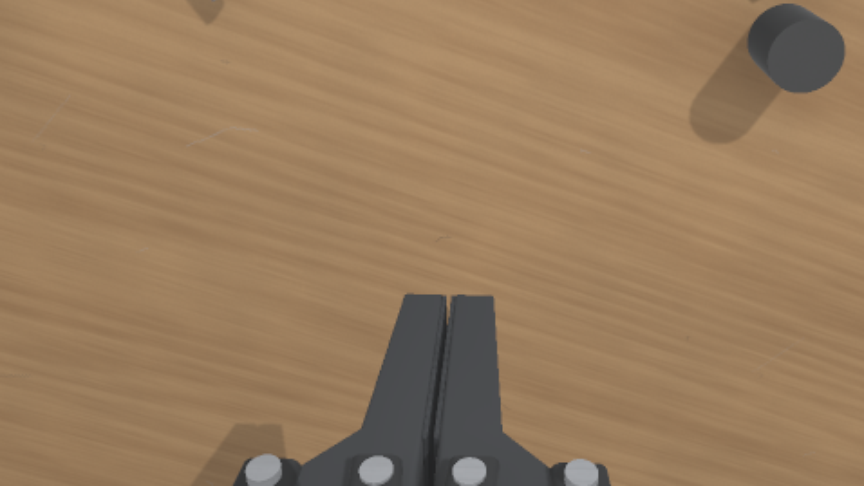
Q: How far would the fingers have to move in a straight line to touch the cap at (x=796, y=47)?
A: ~12.9cm
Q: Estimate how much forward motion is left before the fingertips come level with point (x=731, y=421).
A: ~10.3cm
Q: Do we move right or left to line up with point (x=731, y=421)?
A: right
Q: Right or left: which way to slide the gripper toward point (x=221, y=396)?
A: left
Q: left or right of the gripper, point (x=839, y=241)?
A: right
